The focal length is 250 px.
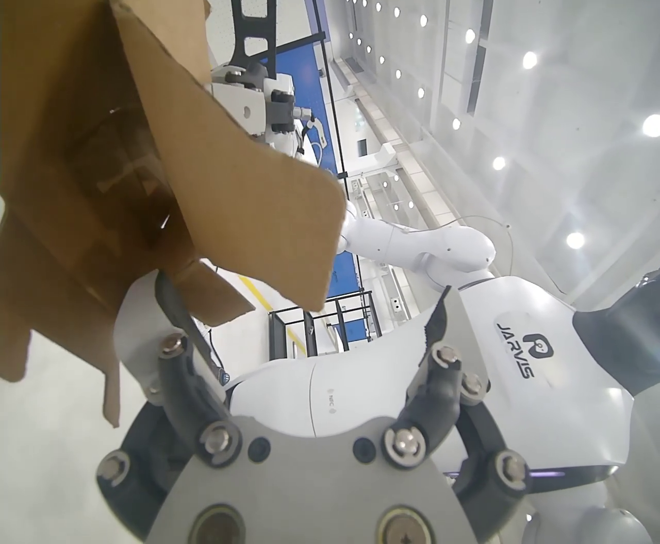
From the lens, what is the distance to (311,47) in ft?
7.34

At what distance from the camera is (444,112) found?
443.9 centimetres

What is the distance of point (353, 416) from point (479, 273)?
0.34 metres

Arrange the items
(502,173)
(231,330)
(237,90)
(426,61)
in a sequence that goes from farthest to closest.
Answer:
(426,61) → (502,173) → (231,330) → (237,90)

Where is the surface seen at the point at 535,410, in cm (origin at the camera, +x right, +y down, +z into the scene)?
(25.1, 15.2, 26.2)

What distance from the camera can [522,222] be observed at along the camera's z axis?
3696mm

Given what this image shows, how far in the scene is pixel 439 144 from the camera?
4812 millimetres

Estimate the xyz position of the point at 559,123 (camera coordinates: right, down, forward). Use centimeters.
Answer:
(297.0, -186.4, 273.1)

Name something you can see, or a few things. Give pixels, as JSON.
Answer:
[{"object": "carton", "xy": [103, 154]}]

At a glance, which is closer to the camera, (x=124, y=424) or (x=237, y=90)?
(x=237, y=90)

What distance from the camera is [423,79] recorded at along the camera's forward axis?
14.993 feet

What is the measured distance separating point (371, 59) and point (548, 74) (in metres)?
4.44

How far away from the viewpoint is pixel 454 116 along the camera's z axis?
14.017 ft

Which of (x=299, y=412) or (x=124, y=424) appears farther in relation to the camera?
(x=299, y=412)

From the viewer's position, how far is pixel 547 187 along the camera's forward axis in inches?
123.67

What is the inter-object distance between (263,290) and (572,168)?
3.98 m

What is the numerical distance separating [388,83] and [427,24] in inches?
65.92

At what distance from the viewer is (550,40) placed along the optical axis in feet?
7.96
